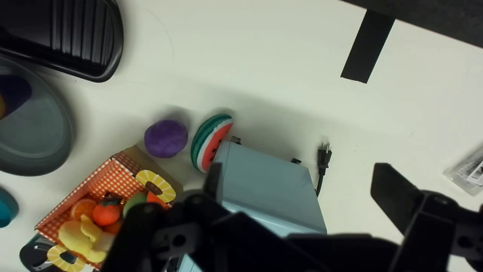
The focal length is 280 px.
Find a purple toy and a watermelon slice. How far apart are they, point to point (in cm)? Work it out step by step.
Purple toy: at (165, 138), depth ~ 49.8 cm
Watermelon slice: at (211, 142), depth ~ 51.4 cm
Gap across the image ~ 8.1 cm
Depth gap = 51.4 - 49.8 = 1.6 cm
Straight-line distance = sqrt(gap across the image**2 + depth gap**2) = sqrt(8.1**2 + 1.6**2) = 8.3 cm
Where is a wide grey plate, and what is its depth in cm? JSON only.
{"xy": [33, 132], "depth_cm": 56.5}
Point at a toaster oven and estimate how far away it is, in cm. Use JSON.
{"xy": [267, 181], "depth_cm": 45.2}
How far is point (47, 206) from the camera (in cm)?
66.5
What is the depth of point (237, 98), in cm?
52.4
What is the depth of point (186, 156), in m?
0.580
